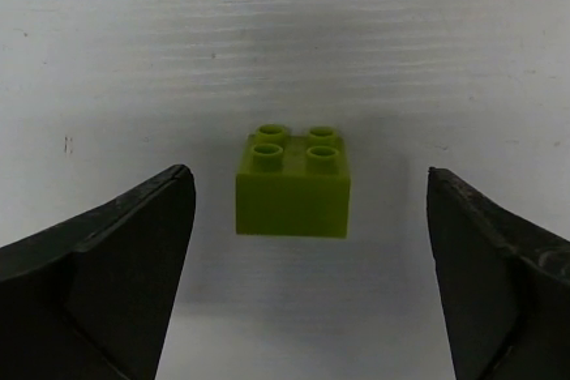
the lime brick at (292, 182) - width	1.2 inches.
